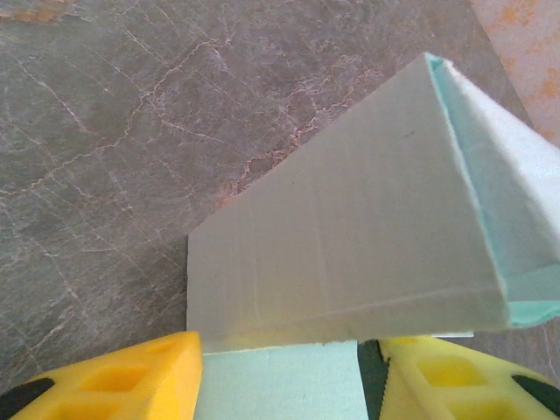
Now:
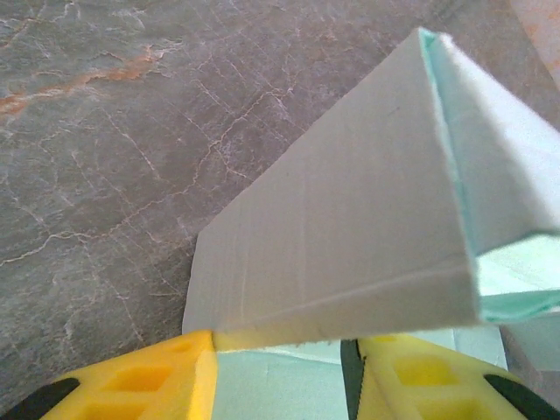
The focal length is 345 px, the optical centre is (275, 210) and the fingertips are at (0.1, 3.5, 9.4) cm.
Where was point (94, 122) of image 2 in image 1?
[1, 68]
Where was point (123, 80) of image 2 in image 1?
[34, 23]
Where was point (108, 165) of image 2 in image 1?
[23, 116]
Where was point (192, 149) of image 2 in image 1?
[122, 100]
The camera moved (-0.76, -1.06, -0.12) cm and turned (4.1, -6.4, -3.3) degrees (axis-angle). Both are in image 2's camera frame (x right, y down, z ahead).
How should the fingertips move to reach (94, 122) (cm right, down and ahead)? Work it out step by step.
In image 1: (1, 68)
Lens distortion: small
Without the rotation = (1, 68) rotated by (-4.1, 6.4, 3.3) degrees = (72, 93)
Disparity in y = 93 - 122 = -29 px
Pixels from centre = 93 - 210 = -117 px
Depth = (focal length * move down - pixels from centre * move ahead) / disparity = (345 * (-1.06) - (-117) * (-0.12)) / (-29) = (-365.7 - 14.04) / (-29) = -379.74 / (-29) = 13.1 cm
Right of the camera = (x - centre x) * depth / focal length = (94 - 275) * 13.1 / 345 = -6.9 cm
Down from the camera = (y - centre y) * depth / focal length = (122 - 210) * 13.1 / 345 = -3.3 cm
Offset = (right, down, depth) - fingertips = (-6.9, -3.3, 13.1) - (0.1, 3.5, 9.4) = (-7.0, -6.8, 3.7) cm
Would closing now pinch that exact spot? no
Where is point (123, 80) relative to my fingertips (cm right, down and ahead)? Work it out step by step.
In image 1: (34, 23)
Lens distortion: small
Without the rotation = (34, 23) rotated by (-4.1, 6.4, 3.3) degrees = (103, 53)
Disparity in y = 53 - 80 = -27 px
Pixels from centre = 53 - 210 = -157 px
Depth = (focal length * move down - pixels from centre * move ahead) / disparity = (345 * (-1.06) - (-157) * (-0.12)) / (-27) = (-365.7 - 18.84) / (-27) = -384.54 / (-27) = 14.2 cm
Right of the camera = (x - centre x) * depth / focal length = (123 - 275) * 14.2 / 345 = -6.3 cm
Down from the camera = (y - centre y) * depth / focal length = (80 - 210) * 14.2 / 345 = -5.4 cm
Offset = (right, down, depth) - fingertips = (-6.3, -5.4, 14.2) - (0.1, 3.5, 9.4) = (-6.4, -8.9, 4.8) cm
Would closing now pinch that exact spot? no
